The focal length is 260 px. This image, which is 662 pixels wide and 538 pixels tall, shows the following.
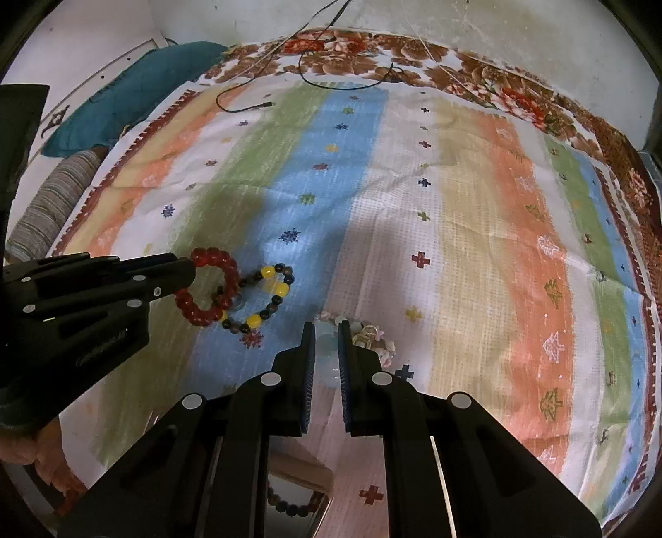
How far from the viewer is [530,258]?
0.244m

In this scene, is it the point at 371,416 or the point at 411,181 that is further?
the point at 411,181

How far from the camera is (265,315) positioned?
23.4 centimetres

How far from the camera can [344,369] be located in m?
0.088

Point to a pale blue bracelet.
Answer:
(327, 343)

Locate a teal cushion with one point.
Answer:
(132, 95)

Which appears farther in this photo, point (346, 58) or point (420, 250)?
point (346, 58)

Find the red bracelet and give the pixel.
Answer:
(198, 316)

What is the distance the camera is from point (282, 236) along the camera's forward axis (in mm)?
276

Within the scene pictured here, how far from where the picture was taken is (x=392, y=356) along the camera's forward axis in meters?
0.209

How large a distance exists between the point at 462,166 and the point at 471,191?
0.172 feet

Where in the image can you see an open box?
(298, 496)

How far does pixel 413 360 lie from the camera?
0.206 meters

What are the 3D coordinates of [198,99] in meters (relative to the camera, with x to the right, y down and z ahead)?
(-0.356, -0.461, 0.503)

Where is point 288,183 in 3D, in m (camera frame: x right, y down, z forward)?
(-0.054, -0.112, 0.313)

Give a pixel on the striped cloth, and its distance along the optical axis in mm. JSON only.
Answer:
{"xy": [455, 207], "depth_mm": 281}

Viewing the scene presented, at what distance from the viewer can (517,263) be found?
0.243 metres

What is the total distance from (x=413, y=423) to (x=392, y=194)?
0.907 ft

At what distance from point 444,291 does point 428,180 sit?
15.6 centimetres

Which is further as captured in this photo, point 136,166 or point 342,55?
point 342,55

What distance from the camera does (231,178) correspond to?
328 mm

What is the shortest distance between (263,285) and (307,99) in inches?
15.87
